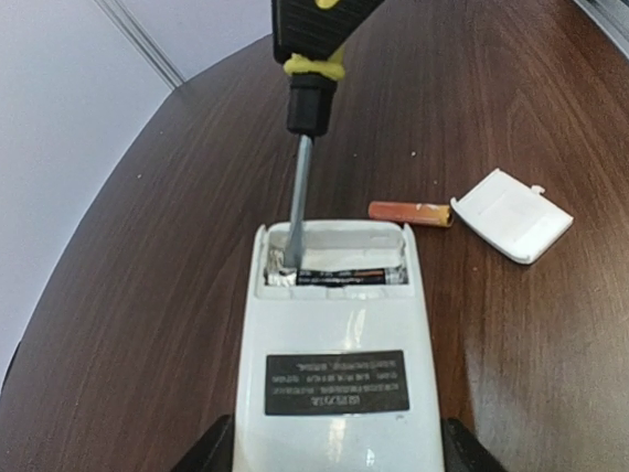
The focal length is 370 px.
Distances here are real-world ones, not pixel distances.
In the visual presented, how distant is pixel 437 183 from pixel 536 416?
12.5cm

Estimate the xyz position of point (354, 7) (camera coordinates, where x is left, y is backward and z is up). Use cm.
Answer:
(-1.2, -10.0, 7.1)

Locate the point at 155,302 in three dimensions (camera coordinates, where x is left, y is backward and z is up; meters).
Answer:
(0.121, -0.260, -0.049)

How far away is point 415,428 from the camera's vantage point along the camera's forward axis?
80mm

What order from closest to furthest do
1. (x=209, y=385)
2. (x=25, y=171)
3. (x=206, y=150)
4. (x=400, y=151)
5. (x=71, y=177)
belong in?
(x=209, y=385) → (x=400, y=151) → (x=206, y=150) → (x=25, y=171) → (x=71, y=177)

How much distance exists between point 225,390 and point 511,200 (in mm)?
169

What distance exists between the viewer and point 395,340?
9.6 centimetres

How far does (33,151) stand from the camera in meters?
0.486

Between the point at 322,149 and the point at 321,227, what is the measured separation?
0.483 feet

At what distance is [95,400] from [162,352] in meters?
0.085

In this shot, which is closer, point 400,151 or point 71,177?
point 400,151

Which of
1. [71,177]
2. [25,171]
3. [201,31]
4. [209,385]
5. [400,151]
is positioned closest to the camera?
[209,385]

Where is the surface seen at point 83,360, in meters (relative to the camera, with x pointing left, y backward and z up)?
(0.208, -0.276, -0.108)

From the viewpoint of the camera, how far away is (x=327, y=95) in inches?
4.37

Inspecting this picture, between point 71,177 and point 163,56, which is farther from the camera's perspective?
point 163,56

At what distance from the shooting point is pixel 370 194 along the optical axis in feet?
0.682

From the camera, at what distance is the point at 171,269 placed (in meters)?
0.275

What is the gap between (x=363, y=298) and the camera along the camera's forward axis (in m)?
0.106

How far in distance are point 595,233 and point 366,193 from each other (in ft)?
0.408

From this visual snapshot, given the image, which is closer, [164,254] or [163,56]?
[164,254]

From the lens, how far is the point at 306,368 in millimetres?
93

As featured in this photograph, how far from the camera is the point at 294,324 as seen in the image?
0.333 feet

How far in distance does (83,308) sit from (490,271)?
373 mm
